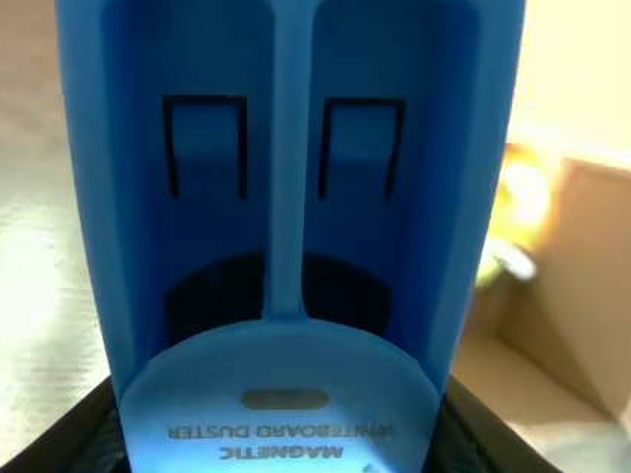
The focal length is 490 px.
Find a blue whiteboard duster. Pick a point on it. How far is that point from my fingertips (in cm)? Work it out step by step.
Where the fingertips would meet: at (269, 395), depth ≈ 9.5 cm
Blue whiteboard duster: at (289, 77), depth ≈ 5.6 cm
Forward = object depth - fingertip depth = 5.6 - 9.5 = -3.9 cm
Right of the fingertips ≈ 0.3 cm
Down from the fingertips ≈ -5.0 cm
Distance = √(forward² + right² + down²) = √((-3.9)² + 0.3² + (-5.0)²) = 6.3 cm
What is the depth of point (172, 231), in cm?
7.1
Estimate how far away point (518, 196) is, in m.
0.312
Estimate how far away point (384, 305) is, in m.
0.076
